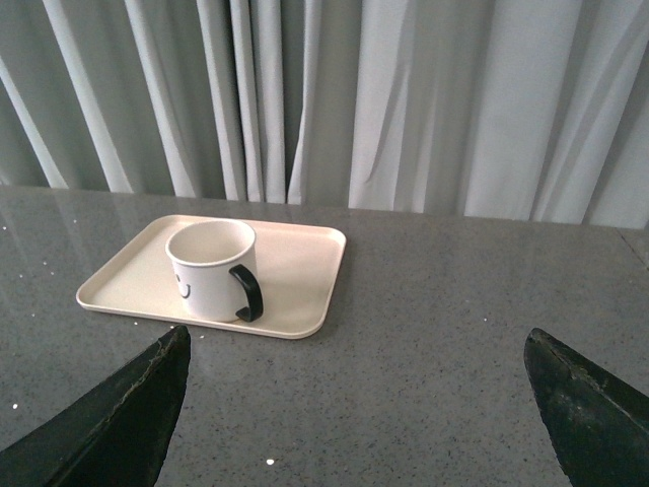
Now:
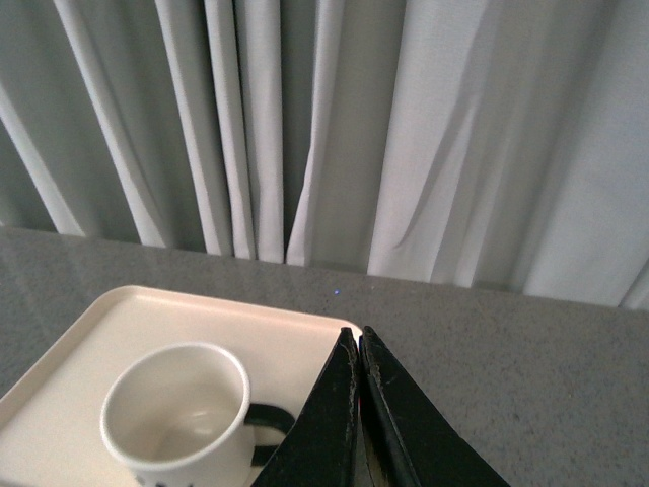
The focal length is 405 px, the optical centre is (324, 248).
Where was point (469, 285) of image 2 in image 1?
[421, 211]
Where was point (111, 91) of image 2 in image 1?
[163, 75]
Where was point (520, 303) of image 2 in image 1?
[458, 220]
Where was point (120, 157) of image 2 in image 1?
[166, 124]
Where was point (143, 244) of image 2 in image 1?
[178, 196]
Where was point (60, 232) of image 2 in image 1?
[113, 191]
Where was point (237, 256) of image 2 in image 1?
[250, 200]
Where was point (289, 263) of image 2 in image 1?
[289, 202]
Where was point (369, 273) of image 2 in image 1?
[349, 207]
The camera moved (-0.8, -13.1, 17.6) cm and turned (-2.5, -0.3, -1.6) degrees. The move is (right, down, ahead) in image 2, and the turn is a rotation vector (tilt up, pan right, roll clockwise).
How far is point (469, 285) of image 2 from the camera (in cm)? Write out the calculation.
In image 1: (421, 211)
Lens distortion: small
Corrected for the turn = (421, 211) rotated by (2.5, 0.3, 1.6) degrees = (425, 196)
Shift in y = 196 - 285 = -89 px
Pixels from centre = 196 - 248 = -52 px
Depth = (focal length × move down - pixels from centre × move ahead) / shift = (405 × (-13.1) - (-52) × 17.6) / (-89) = (-5305.5 - (-915.2)) / (-89) = -4390.3 / (-89) = 49.3 cm
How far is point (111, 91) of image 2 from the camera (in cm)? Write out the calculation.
In image 1: (163, 75)
Lens distortion: small
Corrected for the turn = (163, 75) rotated by (2.5, 0.3, 1.6) degrees = (167, 50)
Shift in x = 167 - 111 = 56 px
Pixels from centre = 167 - 324 = -157 px
Depth = (focal length × move right - pixels from centre × move ahead) / shift = (405 × (-0.8) - (-157) × 17.6) / 56 = (-324 - (-2763.2)) / 56 = 2439.2 / 56 = 43.6 cm
